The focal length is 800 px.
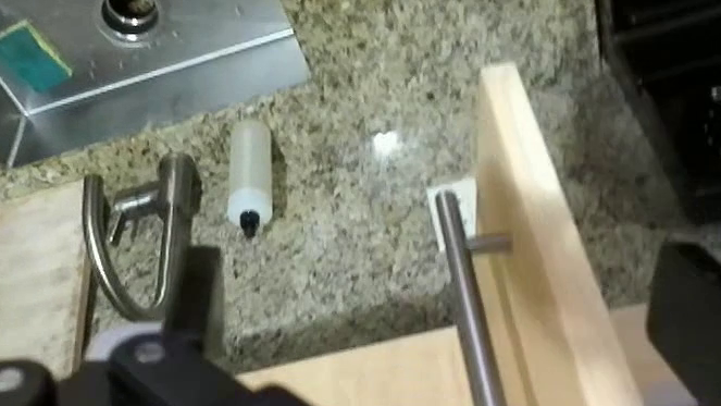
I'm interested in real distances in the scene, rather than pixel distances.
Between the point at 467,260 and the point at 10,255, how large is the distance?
99.7cm

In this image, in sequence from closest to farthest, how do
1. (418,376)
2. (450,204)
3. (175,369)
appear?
(175,369), (450,204), (418,376)

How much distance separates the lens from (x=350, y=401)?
1.933 ft

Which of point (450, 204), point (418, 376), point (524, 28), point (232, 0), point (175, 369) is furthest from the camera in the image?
point (232, 0)

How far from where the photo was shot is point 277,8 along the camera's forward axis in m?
1.248

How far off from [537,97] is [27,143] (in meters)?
0.820

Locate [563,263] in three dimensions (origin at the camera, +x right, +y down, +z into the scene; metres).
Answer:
(0.082, 0.025, 0.336)

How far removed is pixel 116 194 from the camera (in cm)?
124.2

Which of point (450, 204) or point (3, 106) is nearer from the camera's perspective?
point (450, 204)

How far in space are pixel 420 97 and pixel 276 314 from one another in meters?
0.392

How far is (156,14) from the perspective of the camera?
1241mm

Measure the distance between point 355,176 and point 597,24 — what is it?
0.400 m

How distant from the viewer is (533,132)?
394 millimetres

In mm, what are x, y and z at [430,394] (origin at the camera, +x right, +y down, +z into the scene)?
(48, 136, 574)

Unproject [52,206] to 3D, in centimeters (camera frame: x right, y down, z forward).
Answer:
(-49.0, 0.5, 123.3)

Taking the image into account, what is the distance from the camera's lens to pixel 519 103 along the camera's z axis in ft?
1.349

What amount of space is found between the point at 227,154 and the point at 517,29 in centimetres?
46.7

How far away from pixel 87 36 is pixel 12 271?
39.3 cm

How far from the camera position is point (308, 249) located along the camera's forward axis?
1.123 metres

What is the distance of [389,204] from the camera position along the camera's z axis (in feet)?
3.743

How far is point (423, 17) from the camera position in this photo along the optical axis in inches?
43.62

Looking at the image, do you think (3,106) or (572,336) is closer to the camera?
(572,336)

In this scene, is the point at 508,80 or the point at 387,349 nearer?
the point at 508,80
